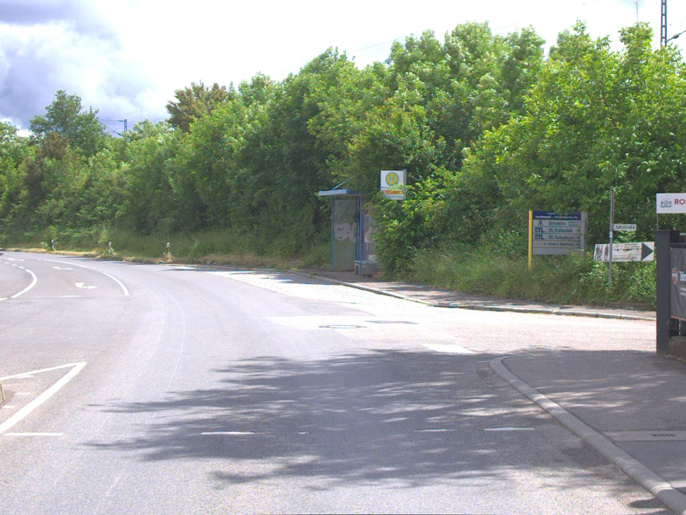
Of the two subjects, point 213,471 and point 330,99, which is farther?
point 330,99

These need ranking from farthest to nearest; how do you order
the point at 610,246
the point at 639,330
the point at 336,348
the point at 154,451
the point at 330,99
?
the point at 330,99, the point at 610,246, the point at 639,330, the point at 336,348, the point at 154,451

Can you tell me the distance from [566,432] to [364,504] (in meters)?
3.16

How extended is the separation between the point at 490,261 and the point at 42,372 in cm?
2461

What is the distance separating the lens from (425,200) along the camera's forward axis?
44918 millimetres

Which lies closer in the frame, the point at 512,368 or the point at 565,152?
the point at 512,368

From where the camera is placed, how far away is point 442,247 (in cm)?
4509

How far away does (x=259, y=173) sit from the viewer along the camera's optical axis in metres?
72.0

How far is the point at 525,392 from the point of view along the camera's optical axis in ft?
44.4

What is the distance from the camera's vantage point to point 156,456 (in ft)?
32.6

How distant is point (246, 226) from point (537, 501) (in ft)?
216

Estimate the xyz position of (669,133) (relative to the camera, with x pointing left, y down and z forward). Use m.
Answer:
(-8.05, -3.04, 36.06)

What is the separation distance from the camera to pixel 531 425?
11.3 m

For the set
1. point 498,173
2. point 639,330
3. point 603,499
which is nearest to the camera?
point 603,499

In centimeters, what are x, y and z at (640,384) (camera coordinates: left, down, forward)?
(-282, 119, 1385)

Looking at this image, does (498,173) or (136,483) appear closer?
(136,483)

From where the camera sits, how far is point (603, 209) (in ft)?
123

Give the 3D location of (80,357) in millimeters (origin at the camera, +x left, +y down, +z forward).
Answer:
(3157, 1198, 17751)

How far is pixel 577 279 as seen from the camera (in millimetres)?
34243

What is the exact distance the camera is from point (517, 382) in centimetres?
1441

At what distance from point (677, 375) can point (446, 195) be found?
101 feet

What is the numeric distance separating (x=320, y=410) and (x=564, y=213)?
24.2 m

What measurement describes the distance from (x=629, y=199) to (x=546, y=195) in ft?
9.32
